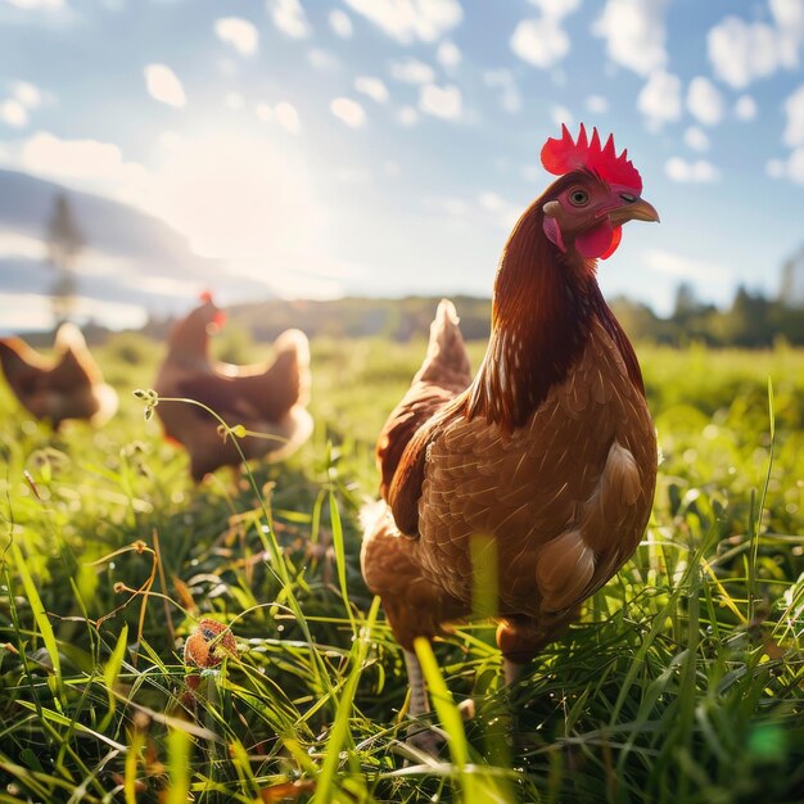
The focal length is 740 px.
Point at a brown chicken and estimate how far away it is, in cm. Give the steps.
Location: (520, 434)
Edge pixels: (428, 707), (608, 141)
Size in pixels = √((608 - 428)² + (707 - 141)²) = 594 px
Actual size ≈ 40.7 cm
Depth = focal length × actual size / size in pixels = 740 × 40.7 / 594 = 50.7 cm
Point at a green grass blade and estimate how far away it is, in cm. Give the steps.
Location: (39, 613)
Edge pixels: (13, 542), (61, 686)
Size in pixels = √((61 - 13)² + (686 - 542)²) = 152 px
Actual size ≈ 9.9 cm
Depth = focal length × actual size / size in pixels = 740 × 9.9 / 152 = 48.2 cm
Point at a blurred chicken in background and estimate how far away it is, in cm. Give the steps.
Location: (233, 394)
Edge pixels: (162, 365), (311, 429)
Size in pixels = √((311 - 162)² + (429 - 365)²) = 162 px
Actual size ≈ 29.3 cm
Depth = focal length × actual size / size in pixels = 740 × 29.3 / 162 = 133.8 cm
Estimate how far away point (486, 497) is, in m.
0.50
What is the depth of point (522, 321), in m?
0.51
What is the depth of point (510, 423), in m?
0.50
